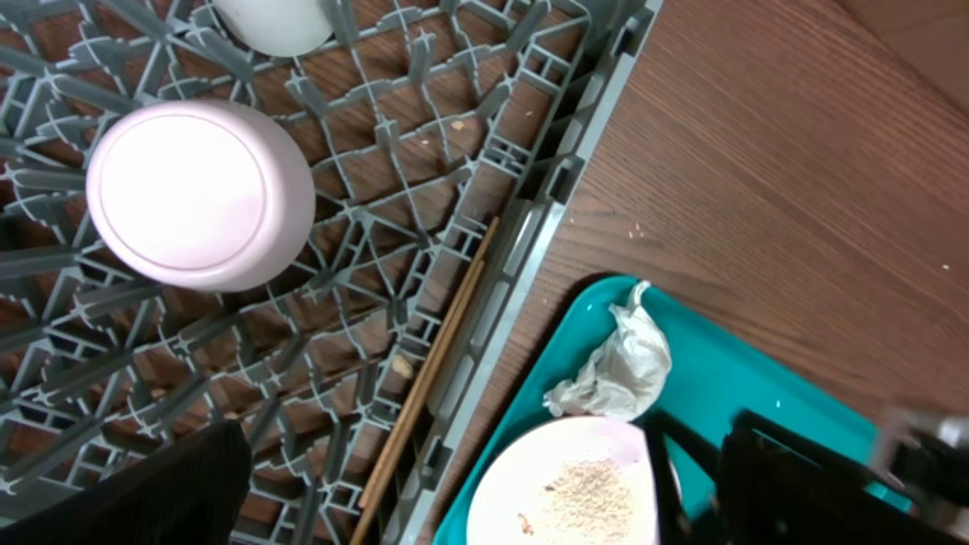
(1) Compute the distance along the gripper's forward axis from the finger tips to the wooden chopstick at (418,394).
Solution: 8.9 inches
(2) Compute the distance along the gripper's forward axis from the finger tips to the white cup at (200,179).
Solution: 7.2 inches
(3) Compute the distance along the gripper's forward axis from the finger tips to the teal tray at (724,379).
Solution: 11.1 inches
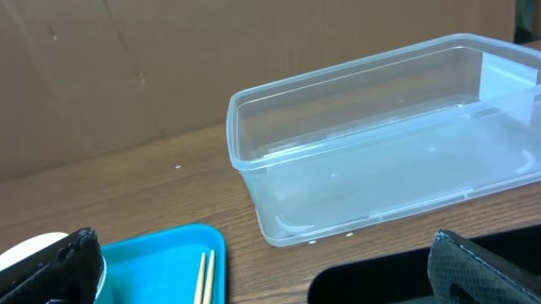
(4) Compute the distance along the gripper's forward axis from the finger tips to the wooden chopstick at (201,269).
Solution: 6.7 inches
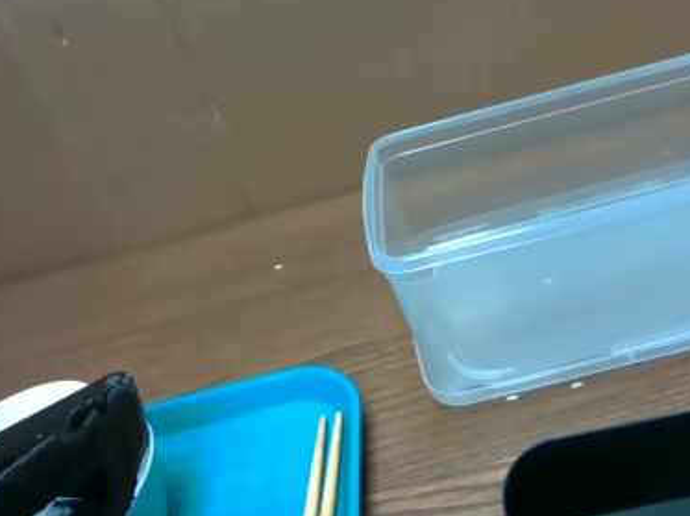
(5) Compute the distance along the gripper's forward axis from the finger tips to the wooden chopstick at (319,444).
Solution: 6.7 inches
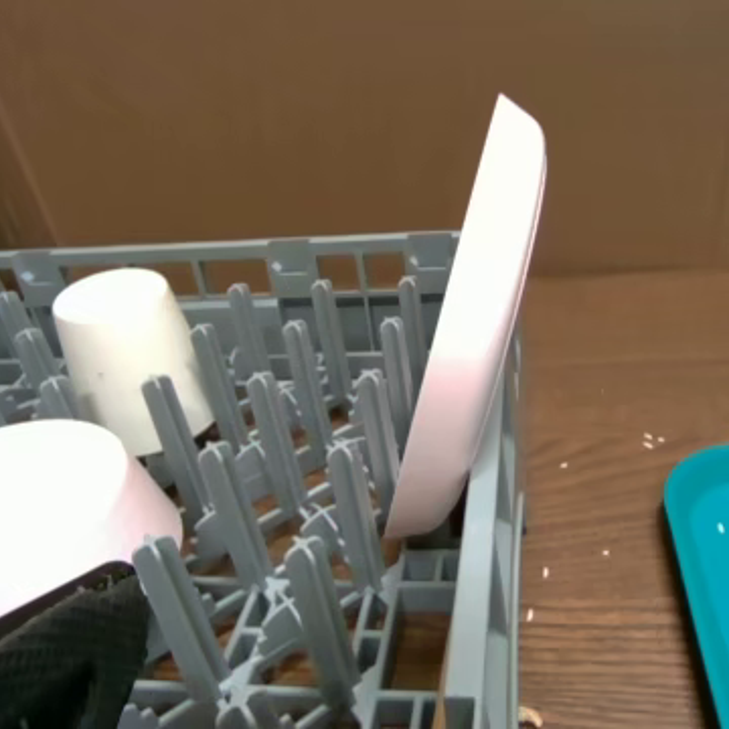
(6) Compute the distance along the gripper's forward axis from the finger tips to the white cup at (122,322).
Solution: 9.5 inches
